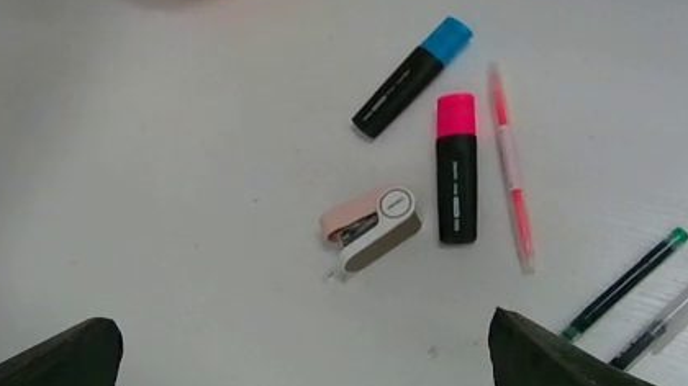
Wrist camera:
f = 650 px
[request] Should someone who says the thin pink pen at pixel (506, 141) appears left of the gripper in the wrist camera view be corrected?
A: no
B: yes
[reply] B
[request] Taking the gripper as zero, is the blue-capped highlighter at pixel (451, 36)'s sideways error toward the camera's left or right?
A: right
B: left
[reply] A
[request] To set a sponge in the opposite half of the image from the thin pink pen at pixel (506, 141), should the robot put it in the left or right half?
A: left
B: right
[reply] A
